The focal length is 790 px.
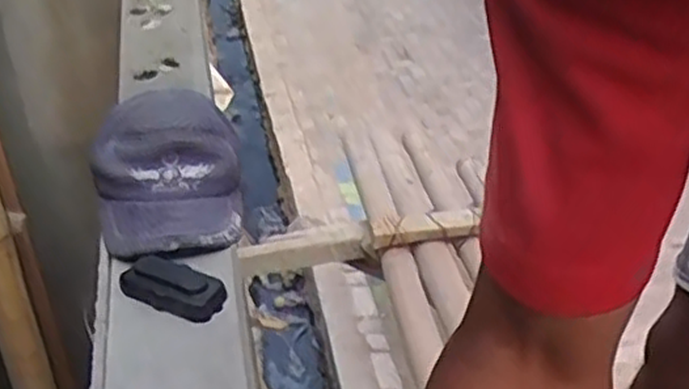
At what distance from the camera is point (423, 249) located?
1.536 m

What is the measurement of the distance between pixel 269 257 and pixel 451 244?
36.0 centimetres

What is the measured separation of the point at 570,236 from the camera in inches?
12.08

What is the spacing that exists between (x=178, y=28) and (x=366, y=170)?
561 millimetres

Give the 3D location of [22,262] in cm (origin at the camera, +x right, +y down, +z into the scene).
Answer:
(-64.5, 13.6, 156.0)

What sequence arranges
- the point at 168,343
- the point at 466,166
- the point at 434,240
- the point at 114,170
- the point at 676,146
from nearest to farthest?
the point at 676,146
the point at 168,343
the point at 114,170
the point at 434,240
the point at 466,166

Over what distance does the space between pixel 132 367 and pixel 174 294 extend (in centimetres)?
8.2

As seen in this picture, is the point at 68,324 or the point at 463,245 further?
the point at 68,324

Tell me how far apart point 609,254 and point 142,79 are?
91.4 centimetres

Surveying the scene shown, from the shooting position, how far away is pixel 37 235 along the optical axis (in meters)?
1.574

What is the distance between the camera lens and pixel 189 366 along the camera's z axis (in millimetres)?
722

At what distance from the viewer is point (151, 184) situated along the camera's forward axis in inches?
33.57

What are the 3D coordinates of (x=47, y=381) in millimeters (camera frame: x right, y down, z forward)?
(-661, 417, 1730)

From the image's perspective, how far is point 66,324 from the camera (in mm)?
1777

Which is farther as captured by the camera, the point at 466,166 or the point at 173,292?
the point at 466,166

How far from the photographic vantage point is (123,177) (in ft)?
2.782

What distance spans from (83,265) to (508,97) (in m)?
1.608

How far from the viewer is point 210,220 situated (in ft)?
2.769

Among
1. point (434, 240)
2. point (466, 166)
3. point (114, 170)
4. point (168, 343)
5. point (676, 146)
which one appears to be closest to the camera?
point (676, 146)

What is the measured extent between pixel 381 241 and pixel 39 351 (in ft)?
2.585

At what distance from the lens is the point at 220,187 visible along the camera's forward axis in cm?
87.7

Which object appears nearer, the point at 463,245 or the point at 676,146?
the point at 676,146

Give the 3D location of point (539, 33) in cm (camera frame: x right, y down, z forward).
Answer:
(7.1, -5.9, 29.7)
